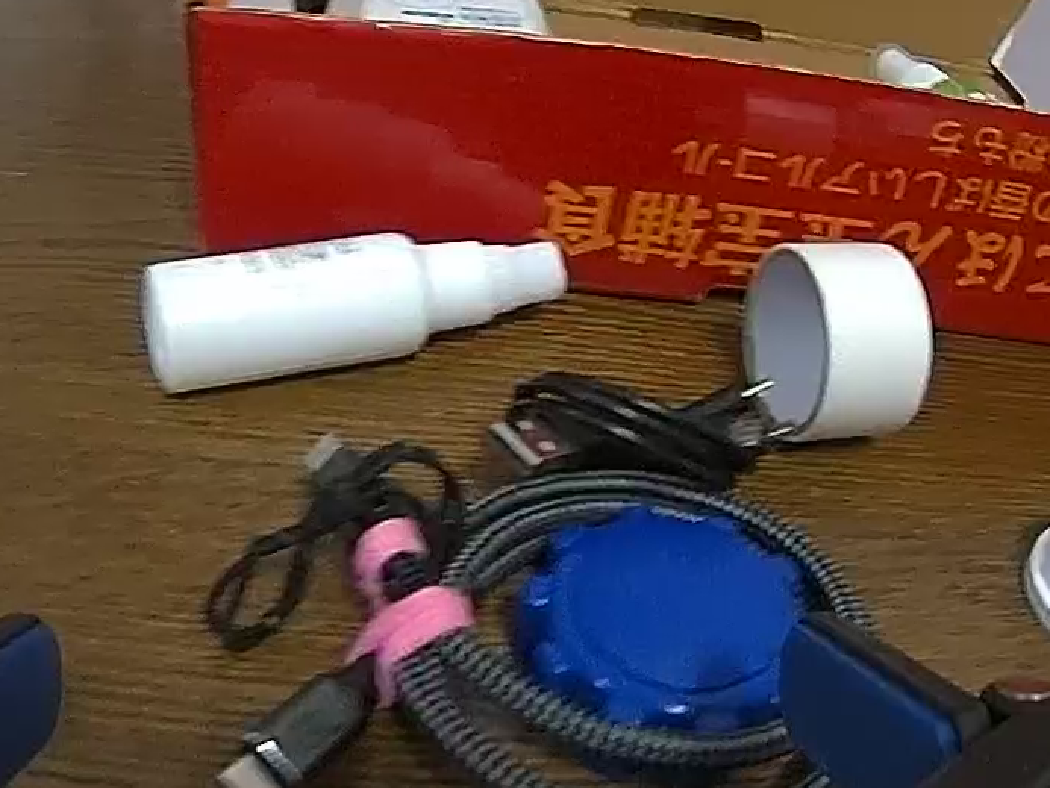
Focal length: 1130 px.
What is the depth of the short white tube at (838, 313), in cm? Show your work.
True size: about 4.3 cm
Opposite edges: (838, 241), (838, 440)
Apparent size = 440 - 241 = 199 px
Depth = focal length * true size / apparent size = 1130 * 4.3 / 199 = 24.4 cm
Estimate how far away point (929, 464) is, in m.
0.248
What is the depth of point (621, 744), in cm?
16.3
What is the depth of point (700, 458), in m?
0.214
